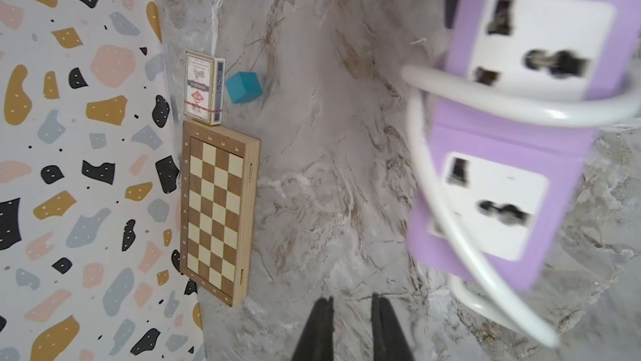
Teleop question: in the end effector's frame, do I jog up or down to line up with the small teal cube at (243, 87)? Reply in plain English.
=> To aim directly at the small teal cube at (243, 87), the end effector must shift, in its own frame, down.
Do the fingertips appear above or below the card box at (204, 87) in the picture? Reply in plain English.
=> In the picture, the fingertips are below the card box at (204, 87).
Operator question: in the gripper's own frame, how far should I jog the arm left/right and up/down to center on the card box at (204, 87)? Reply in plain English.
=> To line the gripper up with the card box at (204, 87) in its own frame, it should move 20.8 cm to the left and 4.6 cm down.
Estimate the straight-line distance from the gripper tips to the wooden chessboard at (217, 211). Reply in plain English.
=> Roughly 39.1 cm.
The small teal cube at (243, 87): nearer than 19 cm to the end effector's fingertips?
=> no
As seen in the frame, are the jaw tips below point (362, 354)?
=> No.
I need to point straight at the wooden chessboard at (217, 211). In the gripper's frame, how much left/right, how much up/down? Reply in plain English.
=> The gripper should go 19.1 cm to the left and 19.3 cm down.
